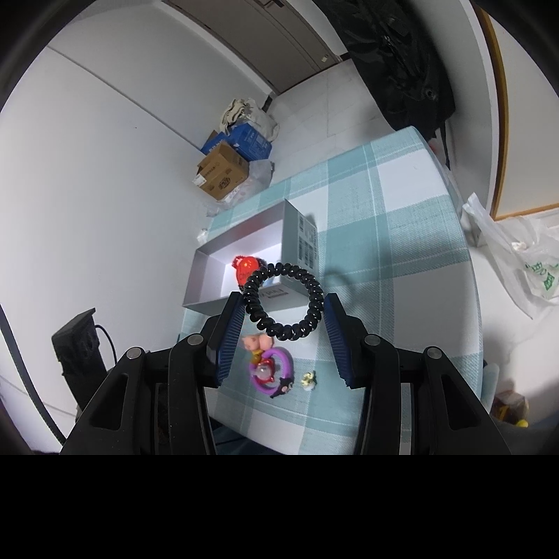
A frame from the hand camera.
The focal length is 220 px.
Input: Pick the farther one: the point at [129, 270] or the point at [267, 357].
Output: The point at [129, 270]
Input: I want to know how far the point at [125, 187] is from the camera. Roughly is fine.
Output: 869 millimeters
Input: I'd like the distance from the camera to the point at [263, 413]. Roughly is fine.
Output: 180 millimeters
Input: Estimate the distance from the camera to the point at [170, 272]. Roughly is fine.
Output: 1023 millimeters
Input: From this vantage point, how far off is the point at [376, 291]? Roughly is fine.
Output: 178 millimeters
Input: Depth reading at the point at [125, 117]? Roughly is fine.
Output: 843 millimeters
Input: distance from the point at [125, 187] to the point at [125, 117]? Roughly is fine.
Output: 461 millimeters
